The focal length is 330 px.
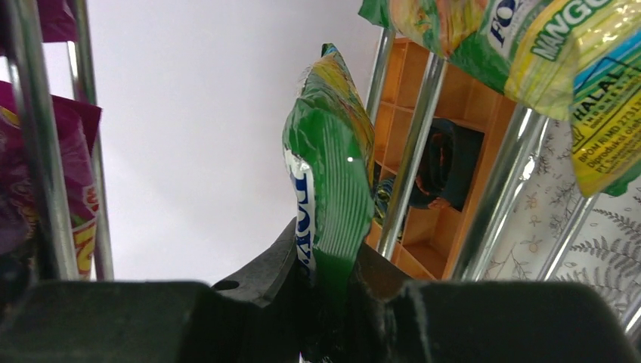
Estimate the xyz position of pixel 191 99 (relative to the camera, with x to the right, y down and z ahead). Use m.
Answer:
(-0.192, -0.125, 0.473)

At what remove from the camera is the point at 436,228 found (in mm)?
417

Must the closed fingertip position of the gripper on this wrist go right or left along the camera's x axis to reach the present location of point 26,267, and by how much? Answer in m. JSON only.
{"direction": "left", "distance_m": 0.110}

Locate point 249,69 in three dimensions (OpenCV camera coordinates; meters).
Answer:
(-0.107, -0.166, 0.470)

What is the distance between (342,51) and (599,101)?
0.470 meters

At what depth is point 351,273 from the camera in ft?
0.300

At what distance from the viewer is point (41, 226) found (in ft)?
0.418

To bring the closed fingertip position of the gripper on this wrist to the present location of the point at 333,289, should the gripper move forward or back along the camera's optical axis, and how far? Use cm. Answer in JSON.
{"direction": "back", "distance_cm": 5.1}

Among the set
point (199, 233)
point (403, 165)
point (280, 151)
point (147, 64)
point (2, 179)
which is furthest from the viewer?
point (199, 233)

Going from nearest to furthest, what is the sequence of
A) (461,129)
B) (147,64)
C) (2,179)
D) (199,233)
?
(2,179) < (461,129) < (147,64) < (199,233)

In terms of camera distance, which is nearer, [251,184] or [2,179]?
[2,179]

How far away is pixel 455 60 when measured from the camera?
0.115 m

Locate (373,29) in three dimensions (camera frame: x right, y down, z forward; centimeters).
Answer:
(7.4, -23.5, 49.0)

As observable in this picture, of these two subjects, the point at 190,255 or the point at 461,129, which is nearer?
the point at 461,129

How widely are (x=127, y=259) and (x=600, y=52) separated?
2.349 ft

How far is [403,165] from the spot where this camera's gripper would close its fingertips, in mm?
62

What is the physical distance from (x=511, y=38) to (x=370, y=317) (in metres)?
0.076

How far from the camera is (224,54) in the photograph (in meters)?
0.449

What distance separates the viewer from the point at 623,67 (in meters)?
0.063

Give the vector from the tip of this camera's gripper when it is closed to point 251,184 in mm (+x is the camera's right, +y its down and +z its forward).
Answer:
(-130, -20, 441)

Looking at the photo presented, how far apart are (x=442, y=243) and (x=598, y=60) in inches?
14.23

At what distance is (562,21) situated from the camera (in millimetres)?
68

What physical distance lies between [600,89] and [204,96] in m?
0.482

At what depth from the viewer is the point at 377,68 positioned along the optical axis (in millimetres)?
207

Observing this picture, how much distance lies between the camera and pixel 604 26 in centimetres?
6.2

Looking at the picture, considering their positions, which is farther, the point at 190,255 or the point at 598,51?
the point at 190,255

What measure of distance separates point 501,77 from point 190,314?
10.0 centimetres
